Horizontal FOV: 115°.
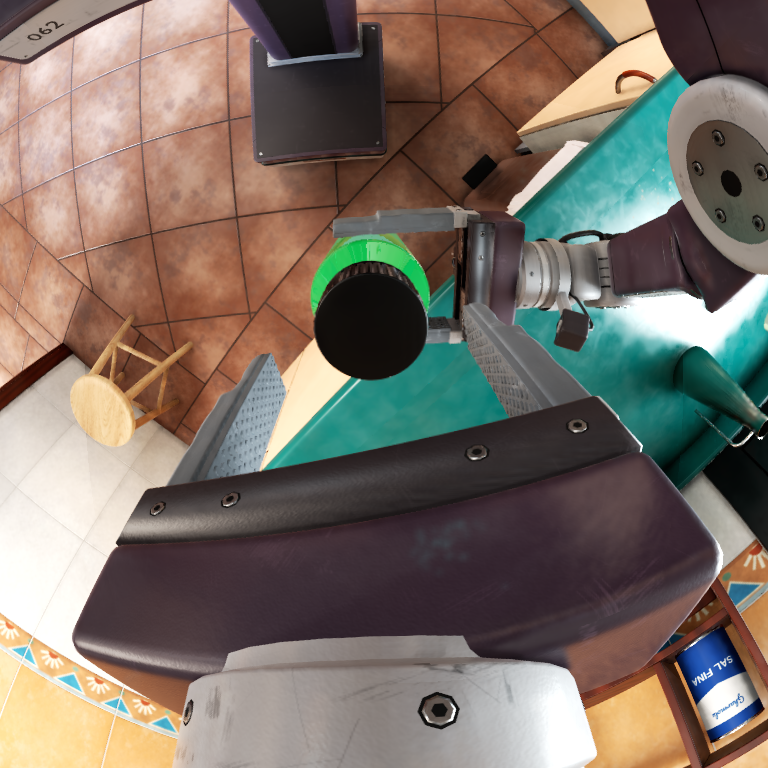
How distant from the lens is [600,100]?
0.573 m

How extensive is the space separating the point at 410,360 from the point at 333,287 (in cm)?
6.2

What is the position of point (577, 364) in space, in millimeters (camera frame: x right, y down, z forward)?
(314, -32, 564)

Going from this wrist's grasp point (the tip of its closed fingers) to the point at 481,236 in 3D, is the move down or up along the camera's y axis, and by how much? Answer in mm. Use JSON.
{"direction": "up", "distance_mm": 101}

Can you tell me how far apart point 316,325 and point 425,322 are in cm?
6.2

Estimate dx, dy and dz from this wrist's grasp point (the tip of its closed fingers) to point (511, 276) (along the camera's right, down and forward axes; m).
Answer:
(0.115, -0.075, 0.118)

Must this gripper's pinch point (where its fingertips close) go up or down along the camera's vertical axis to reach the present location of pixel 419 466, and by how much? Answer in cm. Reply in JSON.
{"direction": "down", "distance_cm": 3.2}

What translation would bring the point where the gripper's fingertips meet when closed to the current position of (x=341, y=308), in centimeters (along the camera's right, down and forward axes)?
(-1.7, -2.6, 2.3)

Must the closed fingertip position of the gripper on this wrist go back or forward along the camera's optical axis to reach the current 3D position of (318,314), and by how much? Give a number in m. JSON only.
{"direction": "forward", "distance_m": 0.024}

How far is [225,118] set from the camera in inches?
41.22

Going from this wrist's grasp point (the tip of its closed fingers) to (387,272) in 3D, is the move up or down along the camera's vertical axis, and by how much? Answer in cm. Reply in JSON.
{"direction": "up", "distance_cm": 4.5}

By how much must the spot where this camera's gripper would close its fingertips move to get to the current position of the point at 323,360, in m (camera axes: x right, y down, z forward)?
(-0.145, -0.043, 0.762)

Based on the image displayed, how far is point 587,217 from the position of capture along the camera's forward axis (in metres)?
0.454

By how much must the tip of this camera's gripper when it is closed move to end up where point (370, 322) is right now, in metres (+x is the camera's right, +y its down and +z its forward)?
(-0.001, -0.018, 0.028)

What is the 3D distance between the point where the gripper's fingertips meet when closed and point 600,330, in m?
0.503

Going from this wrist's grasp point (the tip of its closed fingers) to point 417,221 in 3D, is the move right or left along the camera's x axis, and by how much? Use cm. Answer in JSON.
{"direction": "right", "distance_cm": 3.3}

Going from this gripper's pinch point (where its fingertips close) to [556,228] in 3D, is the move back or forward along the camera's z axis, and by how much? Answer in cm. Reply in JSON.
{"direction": "forward", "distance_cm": 27.8}

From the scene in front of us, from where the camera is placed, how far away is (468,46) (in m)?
0.953

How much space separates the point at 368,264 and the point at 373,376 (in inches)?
2.65

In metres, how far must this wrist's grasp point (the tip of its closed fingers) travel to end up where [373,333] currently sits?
0.033
